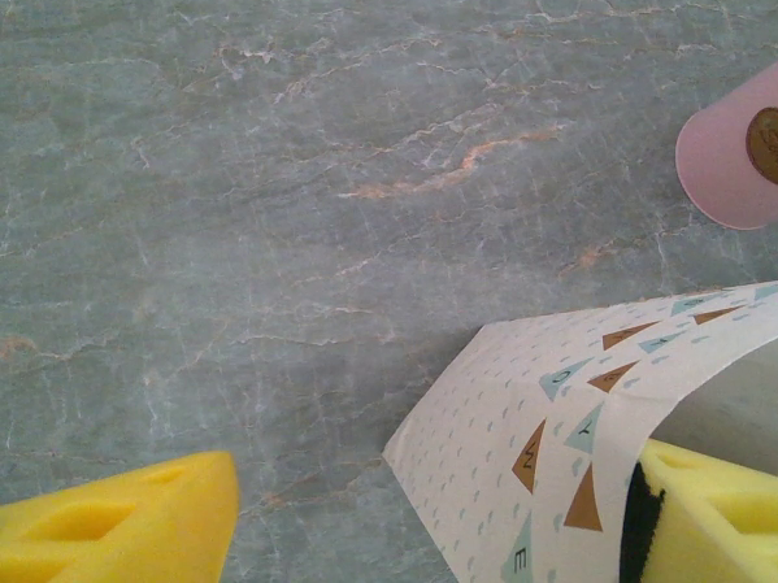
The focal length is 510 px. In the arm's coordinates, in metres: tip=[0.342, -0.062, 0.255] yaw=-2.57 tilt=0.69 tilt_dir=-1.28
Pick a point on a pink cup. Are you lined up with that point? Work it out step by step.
Pink cup: pixel (755, 151)
Going straight down, the gripper lands at: (338, 403)
Gap right in the picture: about 0.264 m
Gap up in the picture: about 0.159 m
Picture right, in the arm's axes = (cos(yaw), sin(yaw)) = (cos(-2.57), sin(-2.57)) = (-0.841, -0.541)
Picture up, in the arm's axes = (-sin(yaw), cos(yaw)) = (0.541, -0.841)
Move = gap right * picture right + gap up * picture up = 0.264 * (-0.841, -0.541) + 0.159 * (0.541, -0.841) = (-0.136, -0.277) m
New position = tip + move = (0.342, -0.062) + (-0.136, -0.277) = (0.206, -0.339) m
Length of the move = sqrt((-0.136)^2 + (-0.277)^2) = 0.309 m
Lined up (within 0.02 m)? 0.309 >= 0.02, so no
